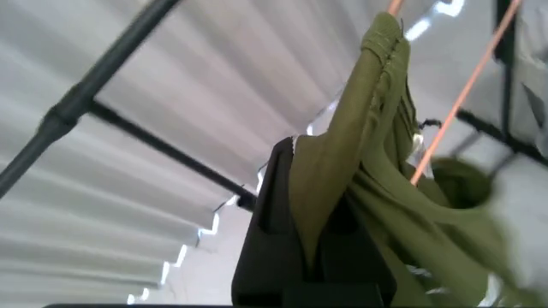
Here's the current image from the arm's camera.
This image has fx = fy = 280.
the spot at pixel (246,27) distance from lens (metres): 1.1
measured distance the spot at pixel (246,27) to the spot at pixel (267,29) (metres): 0.1
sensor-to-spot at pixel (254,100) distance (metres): 1.3
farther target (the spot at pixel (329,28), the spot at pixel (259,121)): spot at pixel (259,121)
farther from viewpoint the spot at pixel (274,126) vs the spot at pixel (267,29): spot at pixel (274,126)
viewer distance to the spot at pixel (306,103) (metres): 1.5
